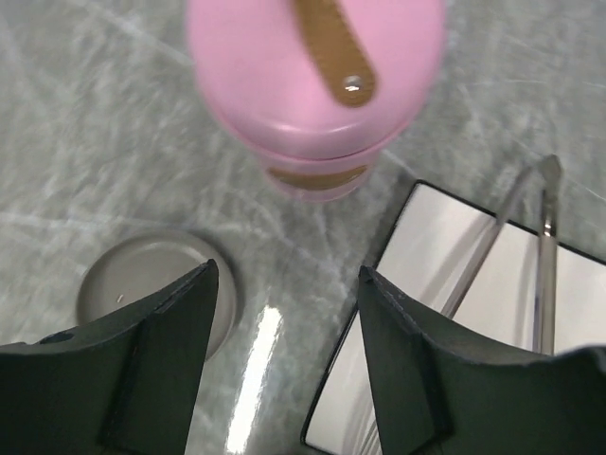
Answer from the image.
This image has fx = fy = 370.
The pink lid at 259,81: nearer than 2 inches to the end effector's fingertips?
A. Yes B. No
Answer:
B.
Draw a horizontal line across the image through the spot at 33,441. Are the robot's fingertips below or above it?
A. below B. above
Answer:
B.
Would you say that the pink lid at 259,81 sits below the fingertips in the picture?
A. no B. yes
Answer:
A.
